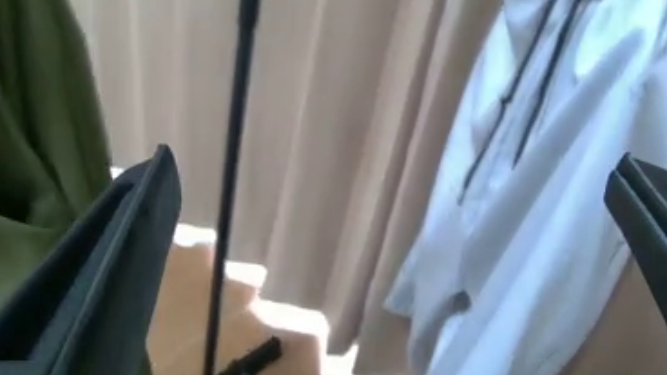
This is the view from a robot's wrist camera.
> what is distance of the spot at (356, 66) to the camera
roughly 91.9 cm
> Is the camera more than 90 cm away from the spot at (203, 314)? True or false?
true
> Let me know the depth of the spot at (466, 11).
roughly 80.5 cm
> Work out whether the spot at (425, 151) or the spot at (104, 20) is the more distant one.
the spot at (104, 20)
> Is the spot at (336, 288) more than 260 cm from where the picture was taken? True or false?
false
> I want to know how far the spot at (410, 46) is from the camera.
roughly 88.7 cm
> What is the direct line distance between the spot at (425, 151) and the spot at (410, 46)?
roughly 16.2 cm
